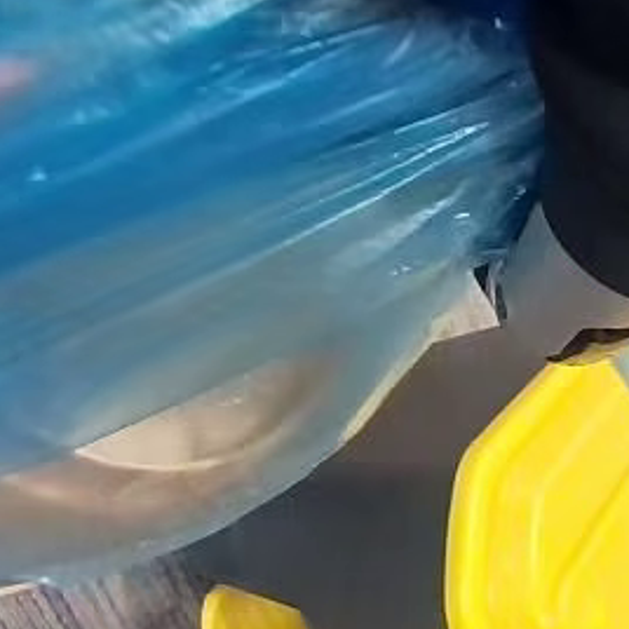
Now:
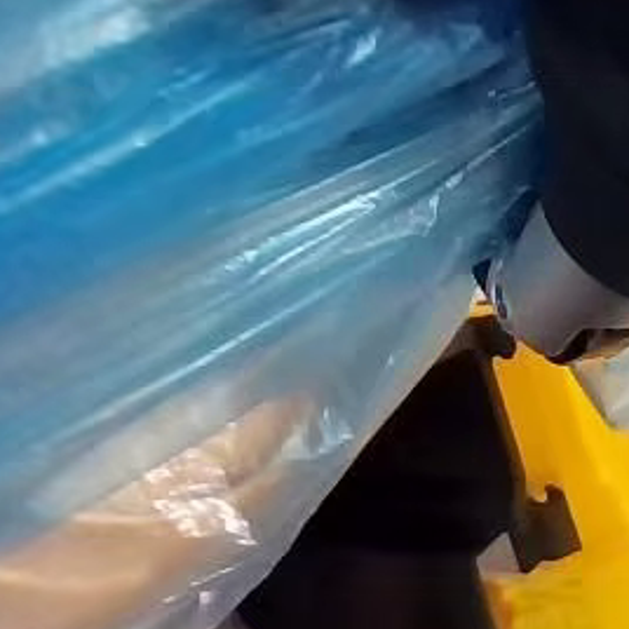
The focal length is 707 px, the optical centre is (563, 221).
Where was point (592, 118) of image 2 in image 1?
on the gripper
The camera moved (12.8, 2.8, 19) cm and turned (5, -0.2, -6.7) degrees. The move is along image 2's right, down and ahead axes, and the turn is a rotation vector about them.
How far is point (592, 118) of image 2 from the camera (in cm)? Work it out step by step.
In image 1: it moves with the camera, so can't triangulate
Depth by eye ≈ 9.0 cm
